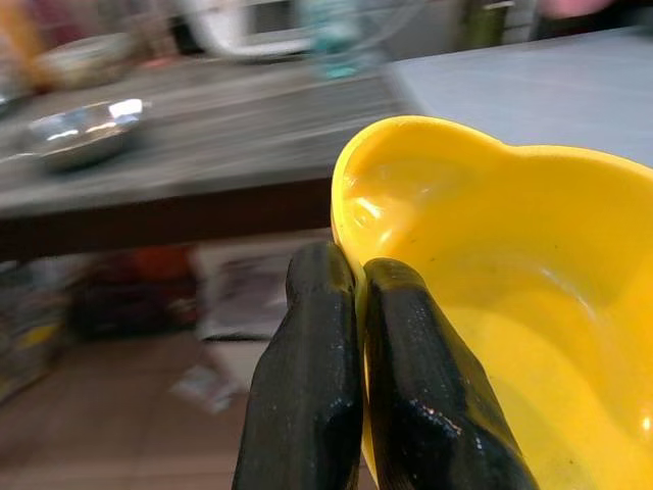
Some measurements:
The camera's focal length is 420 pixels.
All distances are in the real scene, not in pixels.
From the spot at pixel column 271, row 296 to the spot at pixel column 488, row 349 it is 32 inches.
Of the spot at pixel column 210, row 41 and the spot at pixel column 346, row 124, the more distant from the viewpoint is the spot at pixel column 210, row 41.
From the look of it, the spot at pixel column 530, row 263 is 6 inches from the camera.
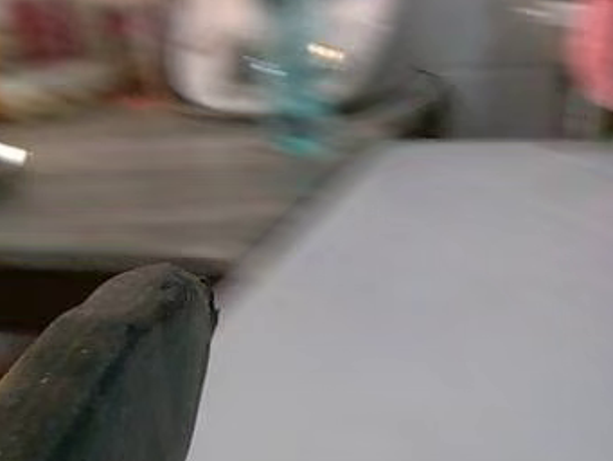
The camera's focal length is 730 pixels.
From the spot at pixel column 299, row 269 to the spot at pixel column 610, row 78 it is 14 inches.
Of the spot at pixel column 180, row 146 and the spot at pixel column 299, row 269, the more distant from the viewpoint is the spot at pixel column 180, row 146.
From the look of it, the spot at pixel column 324, row 249 is 20 inches from the camera.
